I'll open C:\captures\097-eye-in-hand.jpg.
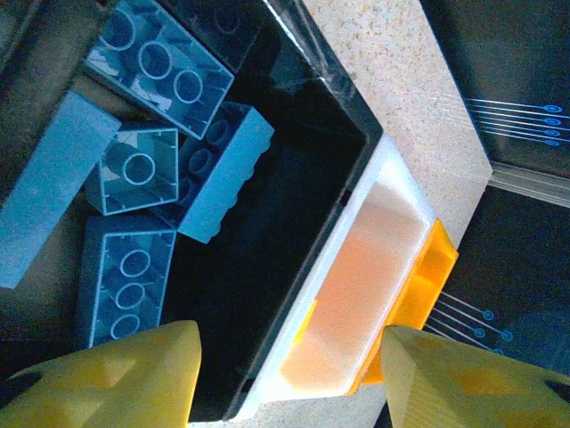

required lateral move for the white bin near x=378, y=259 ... Right
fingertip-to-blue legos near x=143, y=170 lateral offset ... Left: 58 millimetres
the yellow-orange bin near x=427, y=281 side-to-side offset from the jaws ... Right: 133 millimetres
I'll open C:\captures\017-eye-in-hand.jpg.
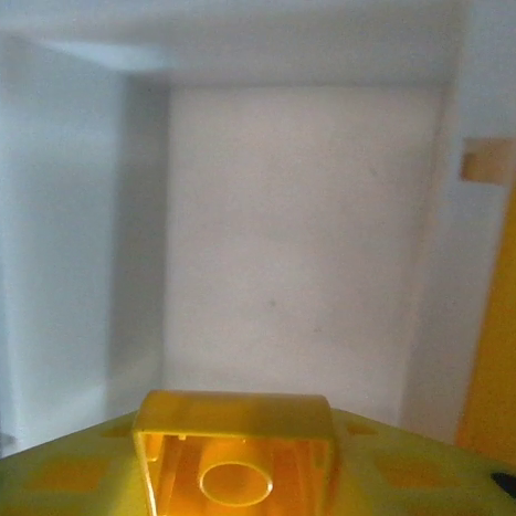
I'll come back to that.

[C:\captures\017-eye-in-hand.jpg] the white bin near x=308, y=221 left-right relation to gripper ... Right
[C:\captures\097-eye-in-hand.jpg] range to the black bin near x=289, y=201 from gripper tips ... 75 millimetres
